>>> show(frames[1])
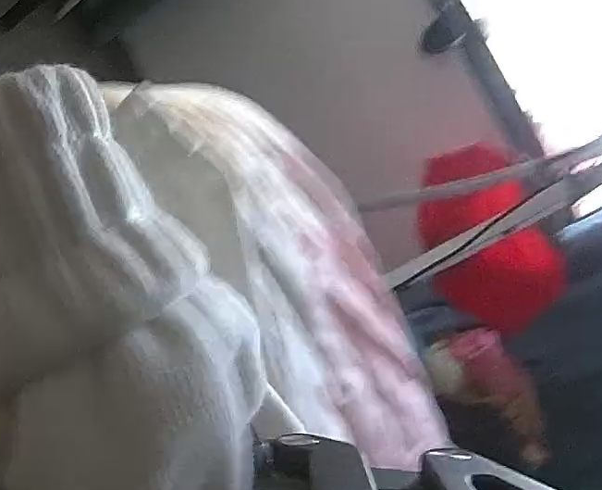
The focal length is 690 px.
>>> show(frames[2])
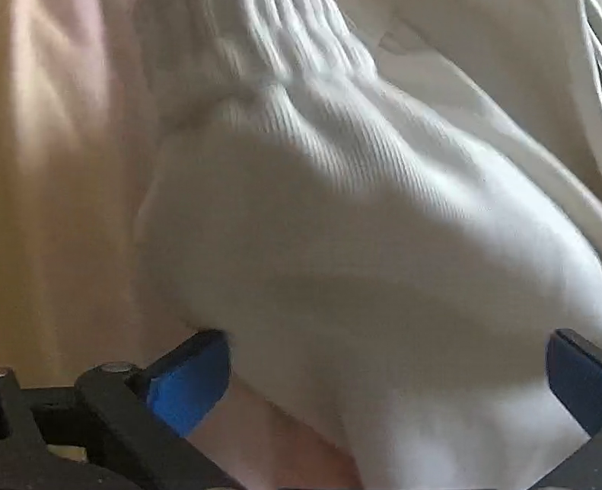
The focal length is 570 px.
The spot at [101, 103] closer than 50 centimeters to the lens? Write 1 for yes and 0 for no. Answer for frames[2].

1

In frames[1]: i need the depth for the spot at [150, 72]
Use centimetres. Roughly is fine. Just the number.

190

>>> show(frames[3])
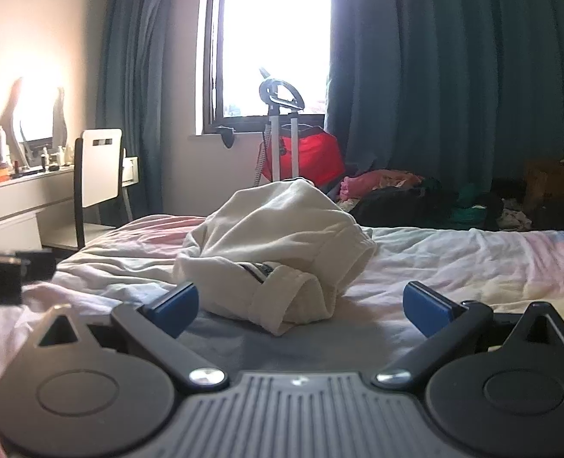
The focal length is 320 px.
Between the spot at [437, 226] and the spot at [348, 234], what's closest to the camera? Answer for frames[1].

spot at [348, 234]

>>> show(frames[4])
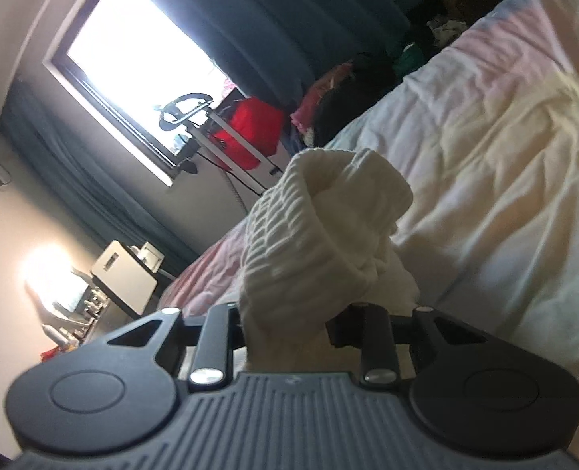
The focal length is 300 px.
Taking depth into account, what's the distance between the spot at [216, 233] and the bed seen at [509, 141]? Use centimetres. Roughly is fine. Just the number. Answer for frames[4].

186

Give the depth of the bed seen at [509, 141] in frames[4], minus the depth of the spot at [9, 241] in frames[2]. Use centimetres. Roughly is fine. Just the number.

7

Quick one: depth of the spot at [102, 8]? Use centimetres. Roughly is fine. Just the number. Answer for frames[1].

181

